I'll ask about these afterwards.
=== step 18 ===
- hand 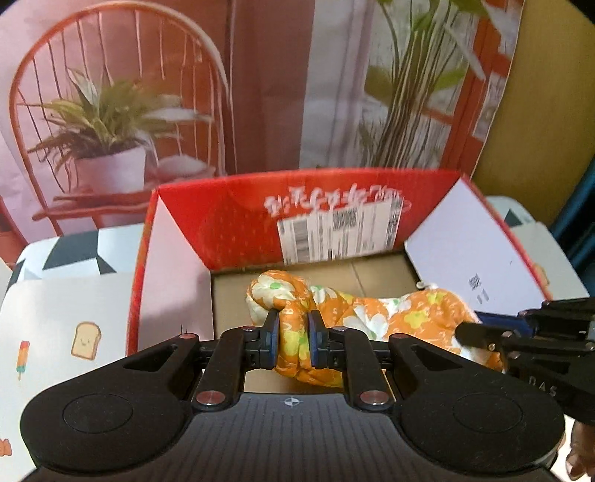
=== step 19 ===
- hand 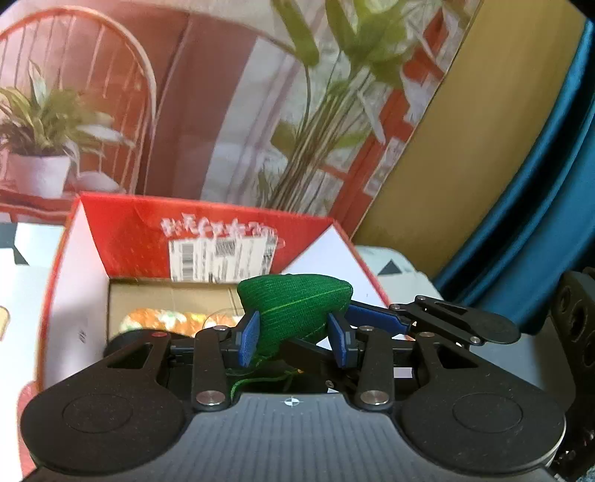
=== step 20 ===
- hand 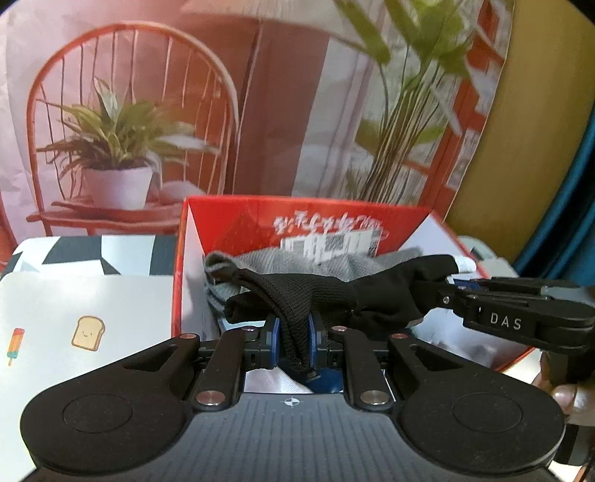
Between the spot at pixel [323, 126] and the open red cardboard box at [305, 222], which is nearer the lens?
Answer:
The open red cardboard box at [305, 222].
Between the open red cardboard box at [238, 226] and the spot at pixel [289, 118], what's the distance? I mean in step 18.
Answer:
About 226 millimetres.
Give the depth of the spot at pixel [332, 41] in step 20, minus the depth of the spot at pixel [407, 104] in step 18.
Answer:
-53 millimetres.
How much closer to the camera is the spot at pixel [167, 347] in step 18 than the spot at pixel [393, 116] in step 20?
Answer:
333 millimetres.
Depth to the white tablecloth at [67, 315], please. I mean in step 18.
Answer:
About 240 millimetres.
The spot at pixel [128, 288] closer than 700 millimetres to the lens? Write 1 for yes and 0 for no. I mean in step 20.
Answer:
1
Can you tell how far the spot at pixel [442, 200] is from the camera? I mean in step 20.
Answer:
About 557 millimetres.
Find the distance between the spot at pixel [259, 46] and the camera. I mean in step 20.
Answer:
About 309 millimetres.
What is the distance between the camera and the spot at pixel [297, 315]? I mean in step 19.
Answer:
About 139 millimetres.
